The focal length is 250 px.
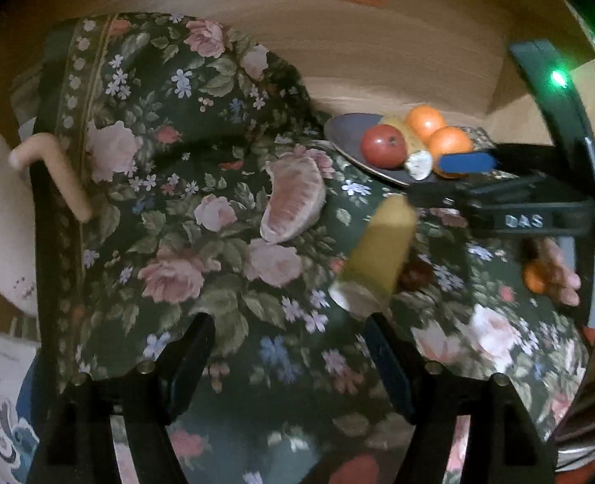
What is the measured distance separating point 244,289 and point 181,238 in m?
0.07

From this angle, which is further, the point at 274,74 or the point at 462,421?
the point at 274,74

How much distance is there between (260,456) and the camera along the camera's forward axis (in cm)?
8.7

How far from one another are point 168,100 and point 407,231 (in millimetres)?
225

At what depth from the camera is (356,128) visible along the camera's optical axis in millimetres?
310

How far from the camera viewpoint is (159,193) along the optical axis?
20.4 centimetres

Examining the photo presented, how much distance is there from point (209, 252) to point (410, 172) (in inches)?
8.47

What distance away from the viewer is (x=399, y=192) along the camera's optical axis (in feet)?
0.79

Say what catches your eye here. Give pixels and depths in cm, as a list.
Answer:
- plate (344, 129): 30.1 cm

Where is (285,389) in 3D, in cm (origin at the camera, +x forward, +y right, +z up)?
(10.8, -0.5, -7.1)

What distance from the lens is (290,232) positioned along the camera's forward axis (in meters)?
0.18

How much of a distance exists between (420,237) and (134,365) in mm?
228

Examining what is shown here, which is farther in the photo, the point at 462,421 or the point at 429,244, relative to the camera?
the point at 429,244

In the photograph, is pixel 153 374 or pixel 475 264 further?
pixel 475 264

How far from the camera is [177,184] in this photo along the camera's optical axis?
0.703ft

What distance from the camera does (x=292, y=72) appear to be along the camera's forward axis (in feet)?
0.85

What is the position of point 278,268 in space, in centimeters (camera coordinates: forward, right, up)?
(16.4, -1.3, -1.7)

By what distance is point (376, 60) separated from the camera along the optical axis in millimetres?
304
